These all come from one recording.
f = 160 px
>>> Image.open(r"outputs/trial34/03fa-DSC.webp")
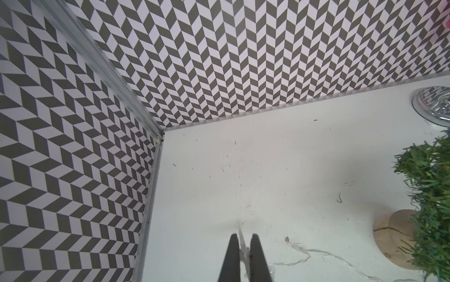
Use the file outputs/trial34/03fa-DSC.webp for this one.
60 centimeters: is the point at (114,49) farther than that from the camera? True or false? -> false
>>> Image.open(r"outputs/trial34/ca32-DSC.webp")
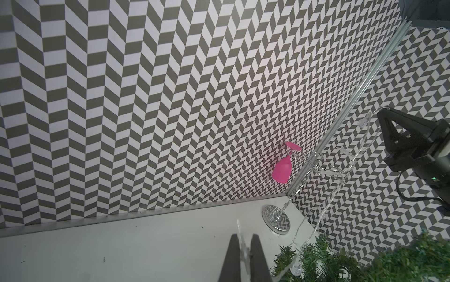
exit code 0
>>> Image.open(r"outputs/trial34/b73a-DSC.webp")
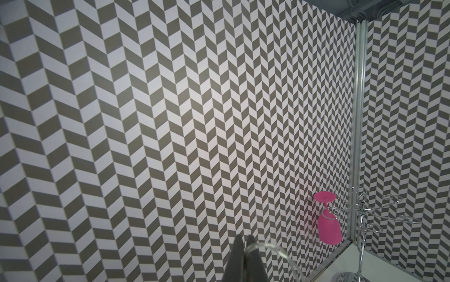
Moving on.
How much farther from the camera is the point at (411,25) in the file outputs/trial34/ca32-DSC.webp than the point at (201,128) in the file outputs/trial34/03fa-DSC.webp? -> 10.5 centimeters
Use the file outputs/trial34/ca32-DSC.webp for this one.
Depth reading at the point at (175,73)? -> 35.5 centimeters
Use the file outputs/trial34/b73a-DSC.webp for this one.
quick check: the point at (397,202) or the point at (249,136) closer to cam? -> the point at (249,136)
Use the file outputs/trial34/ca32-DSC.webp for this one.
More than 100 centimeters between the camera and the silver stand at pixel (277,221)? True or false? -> false
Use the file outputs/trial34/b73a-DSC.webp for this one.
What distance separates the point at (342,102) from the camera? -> 62.6 centimeters
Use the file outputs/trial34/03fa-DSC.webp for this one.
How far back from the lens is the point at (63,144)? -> 28.8 centimeters
